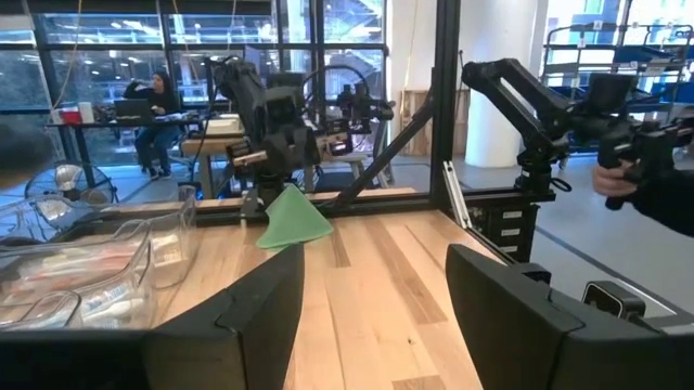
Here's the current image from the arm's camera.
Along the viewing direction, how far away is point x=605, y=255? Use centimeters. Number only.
240.4
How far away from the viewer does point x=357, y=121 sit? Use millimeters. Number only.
2160
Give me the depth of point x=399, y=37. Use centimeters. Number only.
423.1
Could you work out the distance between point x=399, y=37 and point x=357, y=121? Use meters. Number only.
2.605
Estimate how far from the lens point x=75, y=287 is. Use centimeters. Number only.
46.7
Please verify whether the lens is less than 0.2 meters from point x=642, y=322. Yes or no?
No
